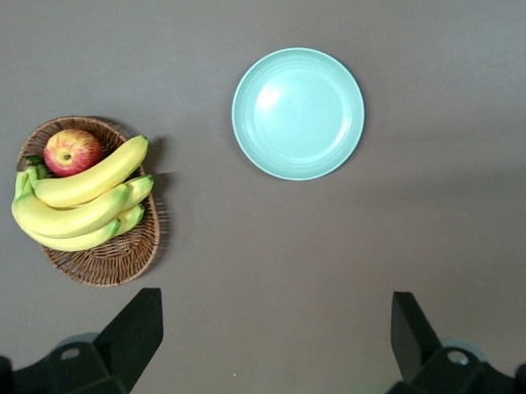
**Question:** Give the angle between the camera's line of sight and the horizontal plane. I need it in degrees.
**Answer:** 75

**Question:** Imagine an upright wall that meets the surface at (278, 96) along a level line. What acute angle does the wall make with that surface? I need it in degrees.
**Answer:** 89

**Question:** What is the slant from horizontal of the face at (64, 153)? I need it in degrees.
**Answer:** 8

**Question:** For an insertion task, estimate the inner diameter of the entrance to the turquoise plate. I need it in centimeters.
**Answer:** 18.6

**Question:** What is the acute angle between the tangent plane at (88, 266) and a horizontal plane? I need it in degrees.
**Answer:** 29

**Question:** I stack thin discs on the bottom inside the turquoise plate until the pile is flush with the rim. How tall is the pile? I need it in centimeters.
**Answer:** 1.8

